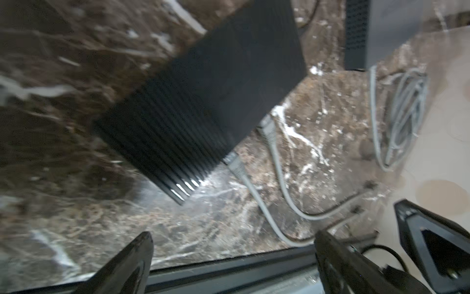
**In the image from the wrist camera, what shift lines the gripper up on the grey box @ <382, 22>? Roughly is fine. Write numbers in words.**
seventeen centimetres right, twelve centimetres up

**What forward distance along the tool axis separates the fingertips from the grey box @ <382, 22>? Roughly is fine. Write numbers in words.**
sixteen centimetres

